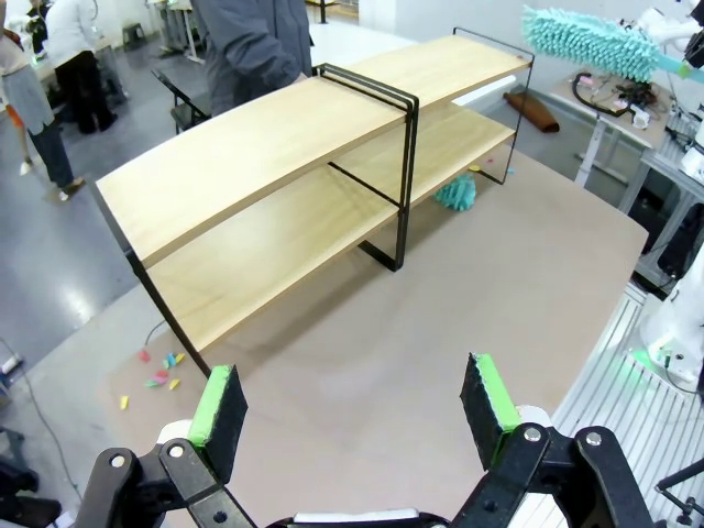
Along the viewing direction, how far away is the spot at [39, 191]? 2.309 metres
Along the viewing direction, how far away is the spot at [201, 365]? 0.505 metres
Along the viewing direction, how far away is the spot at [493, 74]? 0.643 metres
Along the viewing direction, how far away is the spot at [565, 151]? 2.658 metres
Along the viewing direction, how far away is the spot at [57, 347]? 1.512 metres
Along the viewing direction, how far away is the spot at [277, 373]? 0.644 metres
